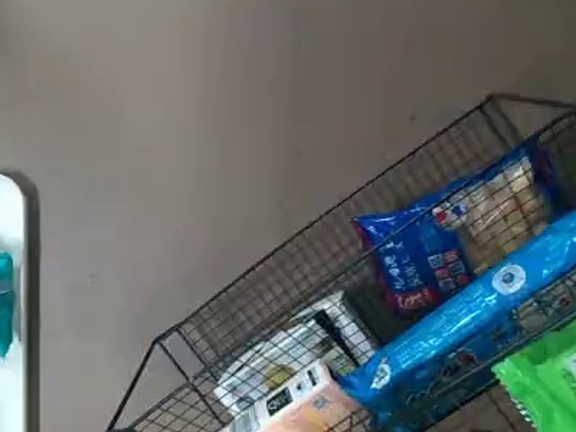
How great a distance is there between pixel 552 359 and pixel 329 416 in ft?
0.797

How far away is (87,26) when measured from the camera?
24.32 inches

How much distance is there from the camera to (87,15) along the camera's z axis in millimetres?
617

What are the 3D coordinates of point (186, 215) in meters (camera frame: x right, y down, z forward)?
(-0.107, 0.000, 0.608)

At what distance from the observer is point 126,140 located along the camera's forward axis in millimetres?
616

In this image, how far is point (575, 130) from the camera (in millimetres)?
521

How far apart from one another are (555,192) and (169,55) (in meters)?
0.411

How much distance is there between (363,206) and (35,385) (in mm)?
428

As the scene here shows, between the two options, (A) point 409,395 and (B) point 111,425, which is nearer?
(A) point 409,395

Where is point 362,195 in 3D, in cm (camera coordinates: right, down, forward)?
(7.6, -2.1, 56.8)

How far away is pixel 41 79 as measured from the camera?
0.632 metres

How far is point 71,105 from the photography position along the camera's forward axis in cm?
62.6

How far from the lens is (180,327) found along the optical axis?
610 millimetres

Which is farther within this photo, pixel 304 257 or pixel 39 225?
pixel 39 225

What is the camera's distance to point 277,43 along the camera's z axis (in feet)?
1.899

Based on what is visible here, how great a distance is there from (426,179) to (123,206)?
0.325m

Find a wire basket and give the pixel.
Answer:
(307, 239)

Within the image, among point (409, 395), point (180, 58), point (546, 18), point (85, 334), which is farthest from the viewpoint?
point (85, 334)
